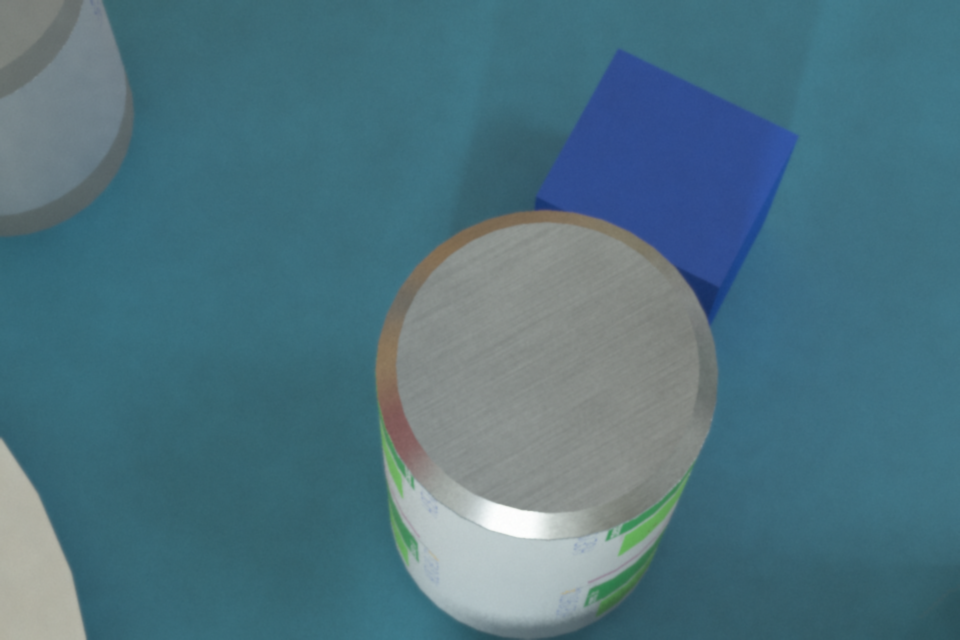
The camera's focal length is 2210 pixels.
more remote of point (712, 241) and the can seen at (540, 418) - point (712, 241)
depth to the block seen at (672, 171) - 50.5cm
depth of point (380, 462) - 54.2cm
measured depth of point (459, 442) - 41.8cm
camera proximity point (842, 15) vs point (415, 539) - point (415, 539)
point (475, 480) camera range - 41.6cm
